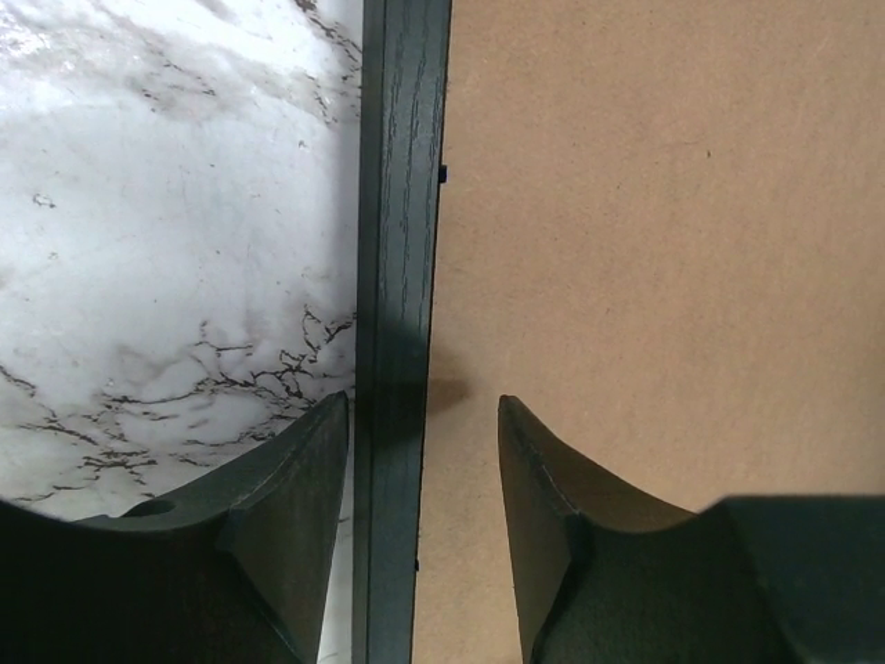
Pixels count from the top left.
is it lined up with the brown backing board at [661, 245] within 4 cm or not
no
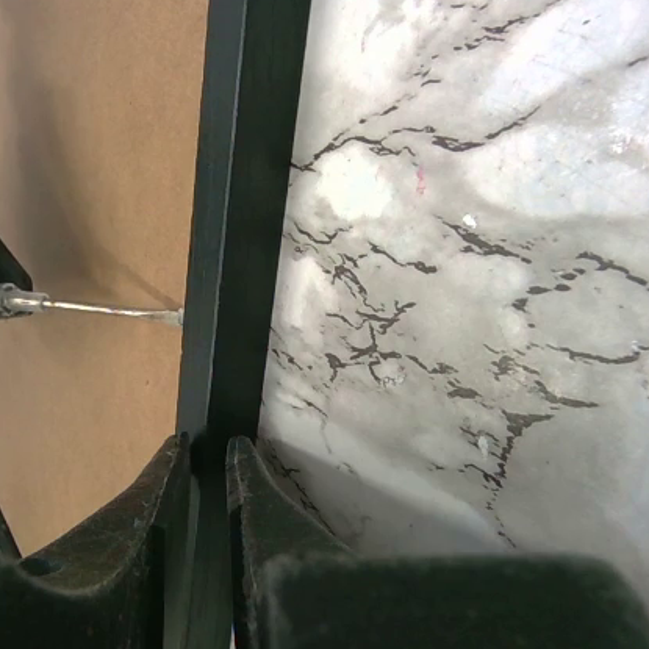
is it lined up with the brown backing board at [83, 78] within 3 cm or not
no
